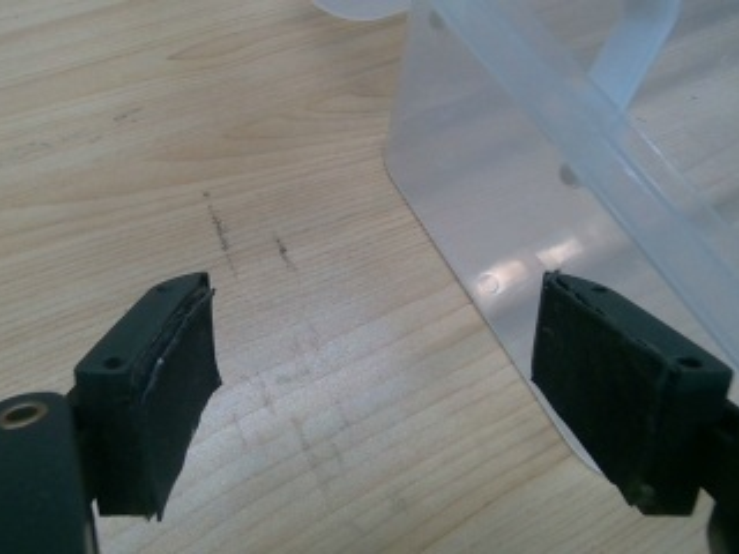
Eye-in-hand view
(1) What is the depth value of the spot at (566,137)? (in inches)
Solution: 4.6 inches
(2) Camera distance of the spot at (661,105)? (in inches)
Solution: 10.2 inches
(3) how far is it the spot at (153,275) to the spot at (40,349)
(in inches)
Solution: 1.9 inches
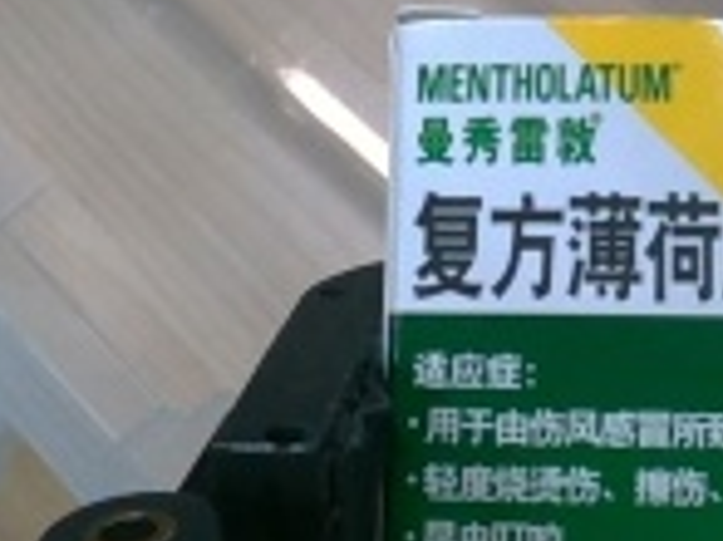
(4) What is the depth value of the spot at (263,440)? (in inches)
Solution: 2.9 inches
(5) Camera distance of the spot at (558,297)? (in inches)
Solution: 3.3 inches
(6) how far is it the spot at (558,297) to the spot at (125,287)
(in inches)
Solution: 8.2 inches
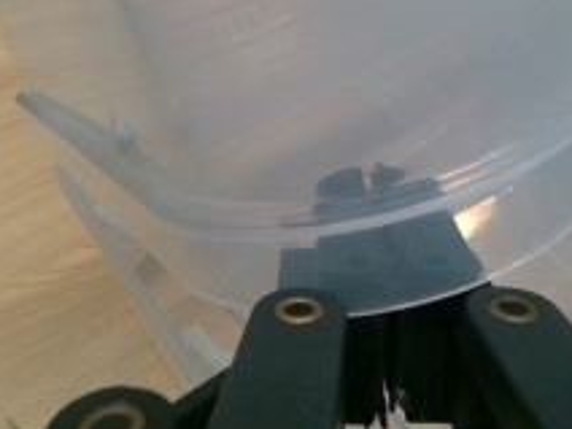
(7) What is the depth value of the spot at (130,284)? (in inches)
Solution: 11.1 inches
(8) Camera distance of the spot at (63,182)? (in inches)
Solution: 12.6 inches
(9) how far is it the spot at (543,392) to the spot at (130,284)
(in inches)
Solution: 9.7 inches
